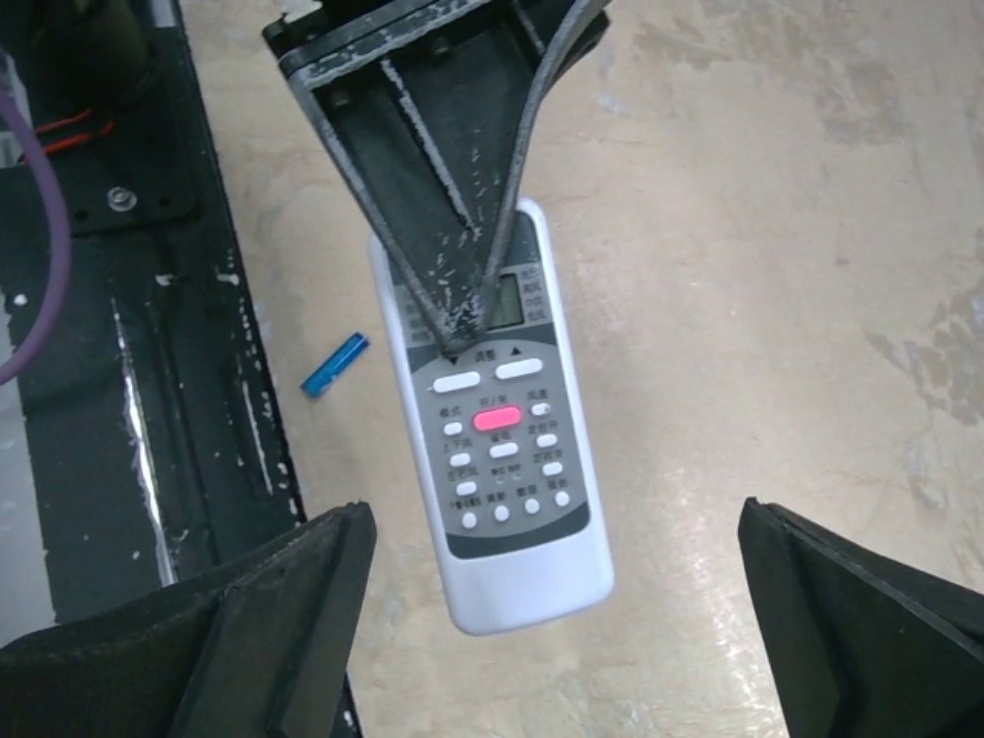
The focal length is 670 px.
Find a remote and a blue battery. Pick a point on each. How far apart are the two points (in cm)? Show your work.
Remote: at (509, 462), depth ≈ 20.3 cm
Blue battery: at (334, 365), depth ≈ 35.8 cm
Offset across the image ≈ 11.2 cm
Depth offset = 35.8 - 20.3 = 15.5 cm
Straight-line distance = sqrt(offset across the image^2 + depth offset^2) = sqrt(11.2^2 + 15.5^2) = 19.1 cm
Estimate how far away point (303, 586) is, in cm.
10.6
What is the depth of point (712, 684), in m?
0.360
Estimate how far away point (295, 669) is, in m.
0.102
